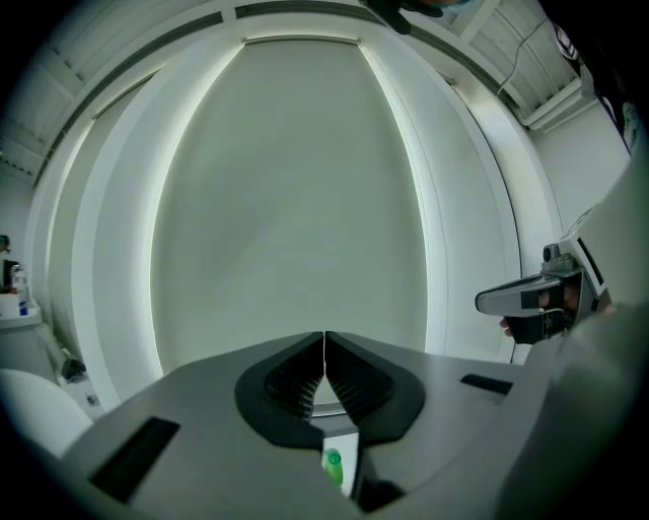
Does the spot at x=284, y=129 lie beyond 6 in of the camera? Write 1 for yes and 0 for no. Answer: 1
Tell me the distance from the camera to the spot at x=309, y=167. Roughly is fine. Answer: Around 15 in
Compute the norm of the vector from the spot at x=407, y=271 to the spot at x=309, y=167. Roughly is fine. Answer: Around 15 in
